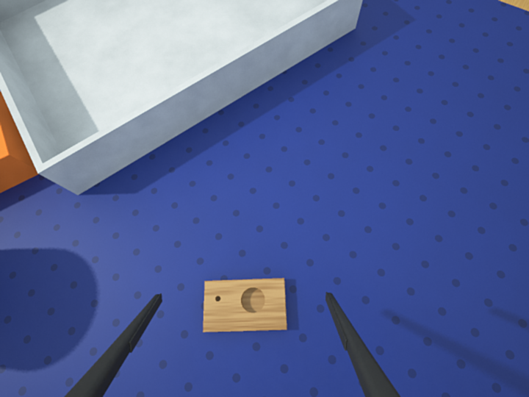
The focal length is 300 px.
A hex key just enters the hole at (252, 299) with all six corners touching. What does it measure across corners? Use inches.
0.8 inches

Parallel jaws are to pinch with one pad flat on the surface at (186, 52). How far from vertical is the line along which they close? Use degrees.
0°

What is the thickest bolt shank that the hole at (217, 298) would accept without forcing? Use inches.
0.2 inches

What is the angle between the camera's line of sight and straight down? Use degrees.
20°

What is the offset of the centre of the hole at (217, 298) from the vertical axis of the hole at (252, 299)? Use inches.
1.2 inches

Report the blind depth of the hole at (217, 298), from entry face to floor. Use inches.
0.2 inches

